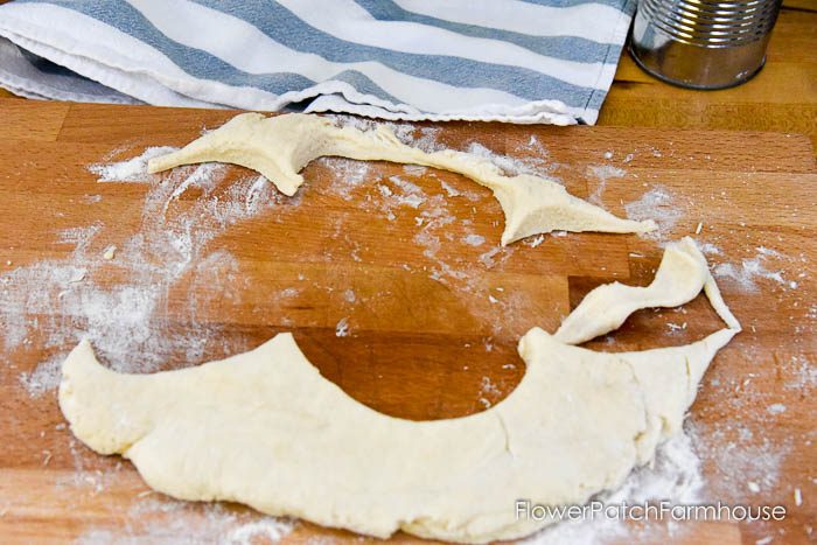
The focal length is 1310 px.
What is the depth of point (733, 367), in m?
0.524
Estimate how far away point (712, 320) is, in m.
0.538
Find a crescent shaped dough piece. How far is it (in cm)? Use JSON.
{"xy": [383, 145], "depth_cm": 59.1}
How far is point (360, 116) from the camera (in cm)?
62.0
